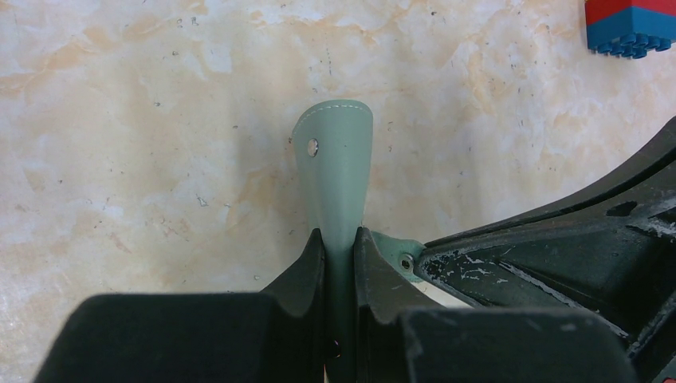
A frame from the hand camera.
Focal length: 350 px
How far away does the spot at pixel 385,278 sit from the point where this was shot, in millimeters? About 91 millimeters.
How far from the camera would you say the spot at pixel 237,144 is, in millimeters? It's about 173 millimeters away.
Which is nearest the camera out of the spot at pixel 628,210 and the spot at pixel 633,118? The nearer one is the spot at pixel 628,210.
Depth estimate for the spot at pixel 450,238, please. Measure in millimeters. About 155 millimeters.
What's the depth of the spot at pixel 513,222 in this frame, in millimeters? Looks like 146 millimeters.
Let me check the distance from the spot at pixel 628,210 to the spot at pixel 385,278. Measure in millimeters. About 88 millimeters.
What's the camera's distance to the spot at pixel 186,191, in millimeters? The depth is 163 millimeters.
